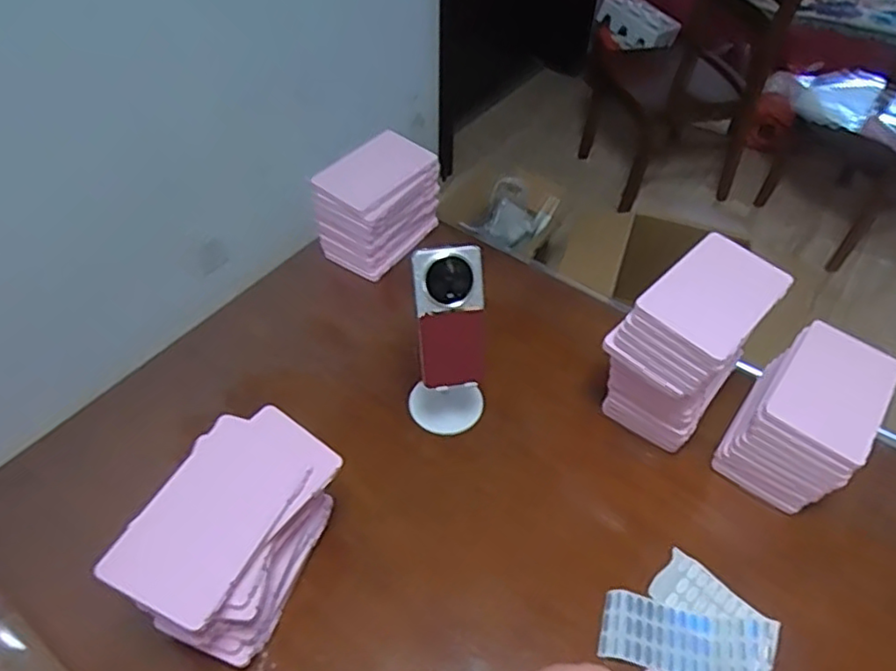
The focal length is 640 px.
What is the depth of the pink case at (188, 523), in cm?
58.8
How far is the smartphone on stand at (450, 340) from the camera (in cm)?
76.8
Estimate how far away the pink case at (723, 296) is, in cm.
68.6
